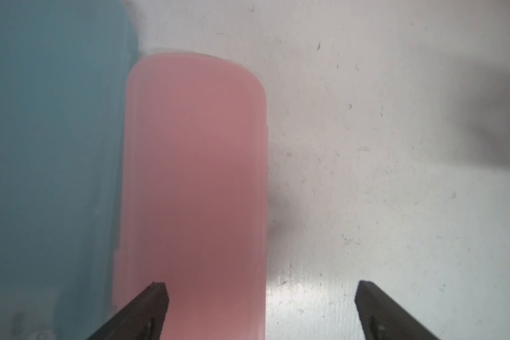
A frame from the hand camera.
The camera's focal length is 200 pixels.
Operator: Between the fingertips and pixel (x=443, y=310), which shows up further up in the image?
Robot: the fingertips
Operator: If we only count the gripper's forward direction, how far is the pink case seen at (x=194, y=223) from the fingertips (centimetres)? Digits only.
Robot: 3.3
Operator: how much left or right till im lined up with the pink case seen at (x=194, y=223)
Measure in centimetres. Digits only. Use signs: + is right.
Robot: -3.5
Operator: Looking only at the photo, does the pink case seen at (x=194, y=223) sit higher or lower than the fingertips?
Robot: higher
